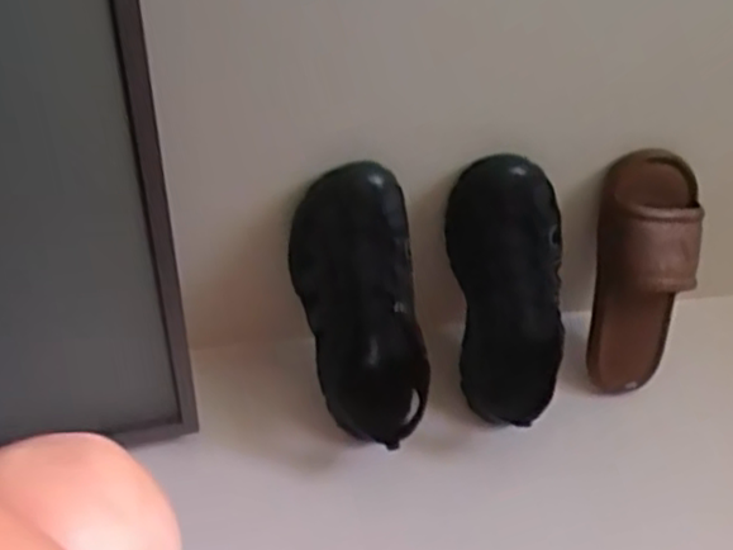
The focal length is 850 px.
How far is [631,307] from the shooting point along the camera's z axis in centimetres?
90.1

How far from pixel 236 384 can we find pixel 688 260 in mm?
545

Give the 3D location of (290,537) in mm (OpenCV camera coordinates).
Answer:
(-80, 275, 885)

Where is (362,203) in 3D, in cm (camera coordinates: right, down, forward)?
(-0.4, -6.9, 81.1)

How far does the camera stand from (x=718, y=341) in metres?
1.044

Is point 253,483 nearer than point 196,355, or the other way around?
point 253,483

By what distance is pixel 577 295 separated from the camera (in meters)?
1.013

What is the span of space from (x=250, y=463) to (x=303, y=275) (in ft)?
0.701

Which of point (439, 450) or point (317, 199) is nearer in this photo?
point (317, 199)

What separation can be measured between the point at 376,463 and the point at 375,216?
27.9cm

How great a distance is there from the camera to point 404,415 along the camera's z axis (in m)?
0.898

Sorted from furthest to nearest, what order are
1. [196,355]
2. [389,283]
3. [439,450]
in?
[196,355] → [439,450] → [389,283]

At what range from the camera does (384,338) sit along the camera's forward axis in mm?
778

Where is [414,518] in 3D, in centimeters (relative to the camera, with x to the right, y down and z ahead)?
(5.1, 25.7, 89.2)

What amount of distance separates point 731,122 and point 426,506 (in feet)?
2.258

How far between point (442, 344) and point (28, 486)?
0.699m

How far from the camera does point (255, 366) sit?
1.037m

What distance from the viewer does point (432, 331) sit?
965mm

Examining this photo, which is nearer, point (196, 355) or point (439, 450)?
point (439, 450)

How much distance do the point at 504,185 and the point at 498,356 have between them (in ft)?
0.569

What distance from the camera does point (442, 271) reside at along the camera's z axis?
94.0 cm

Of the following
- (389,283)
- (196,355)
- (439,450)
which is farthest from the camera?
(196,355)

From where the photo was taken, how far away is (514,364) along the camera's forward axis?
862 mm
